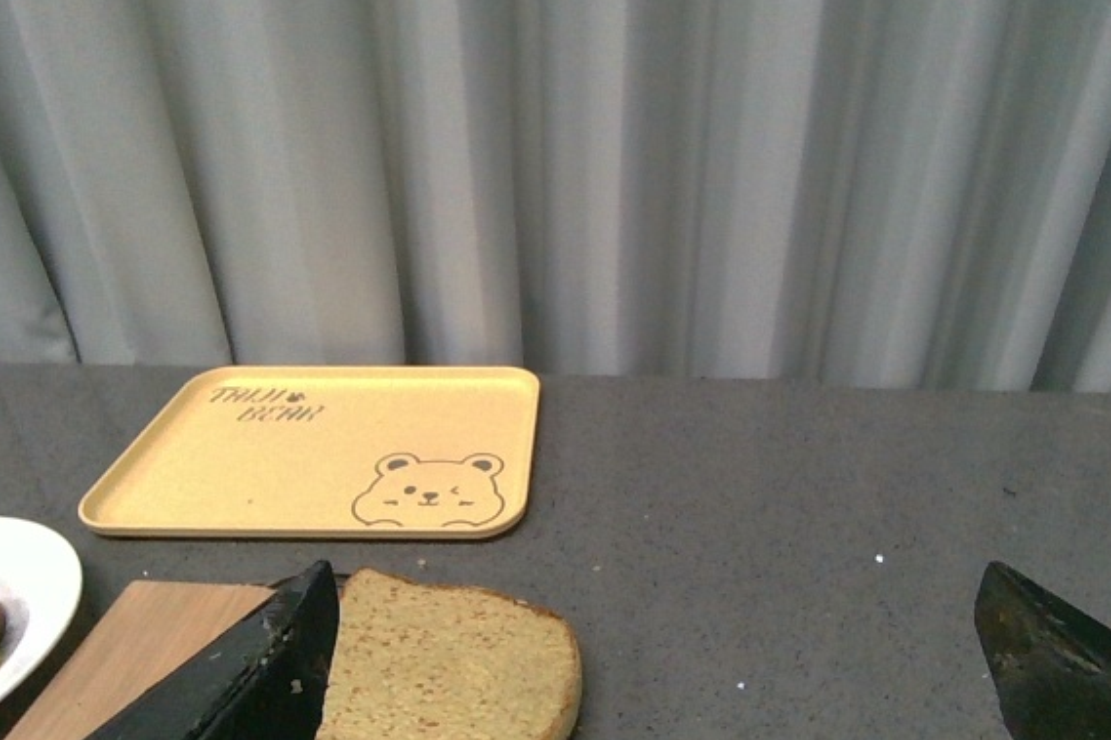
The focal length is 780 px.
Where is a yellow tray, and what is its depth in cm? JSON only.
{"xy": [356, 452], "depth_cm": 61.9}
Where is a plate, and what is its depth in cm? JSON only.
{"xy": [22, 563], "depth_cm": 46.1}
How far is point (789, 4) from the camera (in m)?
0.57
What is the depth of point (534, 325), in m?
0.75
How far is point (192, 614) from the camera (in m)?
0.45
